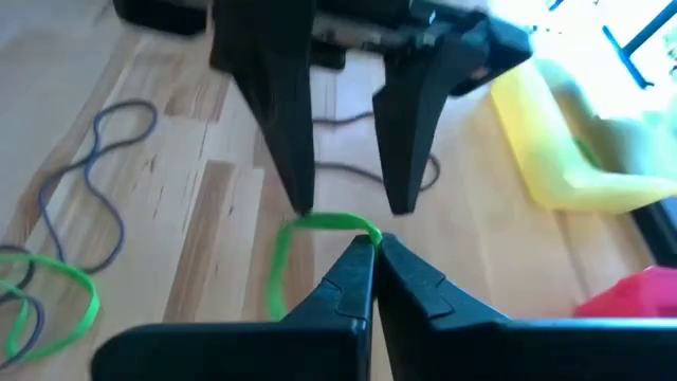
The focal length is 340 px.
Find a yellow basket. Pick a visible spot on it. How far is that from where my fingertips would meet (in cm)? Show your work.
Where the fingertips would meet: pixel (378, 248), depth ≈ 10.9 cm
Yellow basket: pixel (569, 185), depth ≈ 27.7 cm
Ahead = object depth − fingertip depth = 27.7 − 10.9 = 16.8 cm
Right of the fingertips ≈ 17.2 cm
Down from the fingertips ≈ -2.2 cm
Distance = √(ahead² + right² + down²) = √(16.8² + 17.2² + (-2.2)²) = 24.1 cm
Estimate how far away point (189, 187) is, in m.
0.248
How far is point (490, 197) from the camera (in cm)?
31.1
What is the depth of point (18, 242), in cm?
20.2
